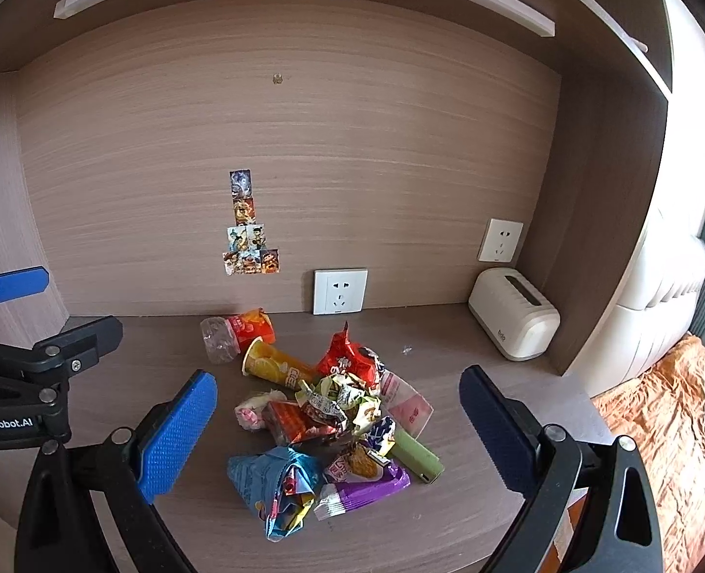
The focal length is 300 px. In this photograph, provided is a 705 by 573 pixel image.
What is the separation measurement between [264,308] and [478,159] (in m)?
0.43

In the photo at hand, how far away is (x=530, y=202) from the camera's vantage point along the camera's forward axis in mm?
478

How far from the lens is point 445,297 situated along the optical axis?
563mm

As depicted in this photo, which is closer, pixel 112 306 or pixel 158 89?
pixel 158 89

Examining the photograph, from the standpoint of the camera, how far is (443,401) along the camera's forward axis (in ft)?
1.25

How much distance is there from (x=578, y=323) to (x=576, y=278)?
0.247ft

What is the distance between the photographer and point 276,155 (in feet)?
1.17

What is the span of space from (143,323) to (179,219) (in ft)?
0.69

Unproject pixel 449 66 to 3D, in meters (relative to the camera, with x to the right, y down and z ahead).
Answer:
(0.141, -0.310, 0.322)

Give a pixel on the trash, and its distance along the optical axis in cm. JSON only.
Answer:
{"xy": [328, 418], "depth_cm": 26.5}

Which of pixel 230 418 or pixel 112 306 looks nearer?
pixel 230 418

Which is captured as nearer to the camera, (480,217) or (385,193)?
(385,193)

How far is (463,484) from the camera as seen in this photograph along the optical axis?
276 millimetres

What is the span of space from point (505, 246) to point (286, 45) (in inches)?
19.49

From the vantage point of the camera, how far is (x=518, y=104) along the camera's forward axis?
366 millimetres

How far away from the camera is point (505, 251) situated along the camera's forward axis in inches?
20.60

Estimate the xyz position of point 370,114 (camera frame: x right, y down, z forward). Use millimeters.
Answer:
(27, -227, 351)

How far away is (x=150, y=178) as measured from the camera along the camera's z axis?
0.33 m
